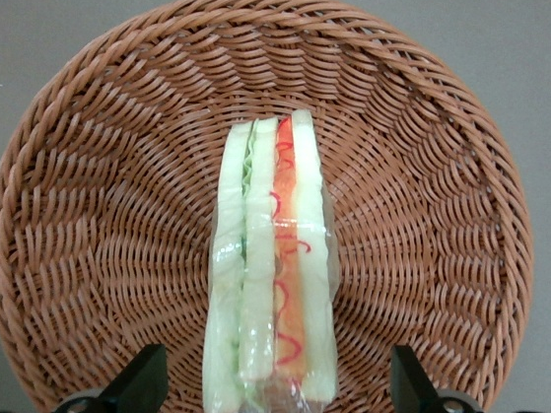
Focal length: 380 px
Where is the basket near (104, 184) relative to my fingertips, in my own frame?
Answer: 11.6 cm to the left, 6.7 cm up and 8.8 cm forward.
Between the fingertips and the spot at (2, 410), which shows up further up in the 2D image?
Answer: The fingertips.
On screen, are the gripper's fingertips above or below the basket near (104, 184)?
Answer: Below.
